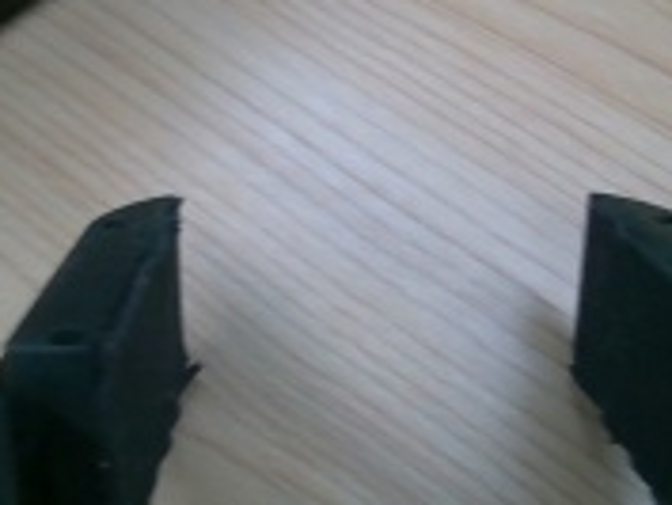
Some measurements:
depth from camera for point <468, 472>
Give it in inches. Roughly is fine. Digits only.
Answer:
4
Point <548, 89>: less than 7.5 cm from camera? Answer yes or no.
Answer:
no
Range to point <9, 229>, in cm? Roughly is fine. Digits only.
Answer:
12
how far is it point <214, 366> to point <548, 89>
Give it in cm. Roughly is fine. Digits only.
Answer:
7
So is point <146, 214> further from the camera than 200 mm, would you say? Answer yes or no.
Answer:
no
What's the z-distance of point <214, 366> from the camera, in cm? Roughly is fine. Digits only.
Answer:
11
